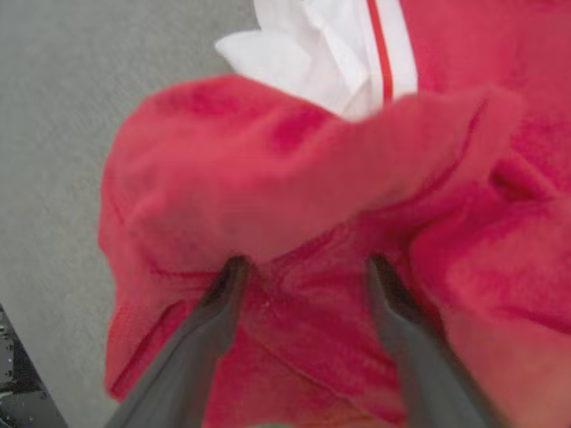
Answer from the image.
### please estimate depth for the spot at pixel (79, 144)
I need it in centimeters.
That's 15.7 cm.

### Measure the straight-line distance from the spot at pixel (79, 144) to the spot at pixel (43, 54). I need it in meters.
It comes to 0.071 m.

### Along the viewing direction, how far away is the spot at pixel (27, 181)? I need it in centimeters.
Roughly 16.1 cm from the viewpoint.

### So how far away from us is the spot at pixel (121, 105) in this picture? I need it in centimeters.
It's about 15.7 cm away.

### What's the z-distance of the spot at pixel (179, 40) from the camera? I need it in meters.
Roughly 0.160 m.

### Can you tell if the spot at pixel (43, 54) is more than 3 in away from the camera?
yes

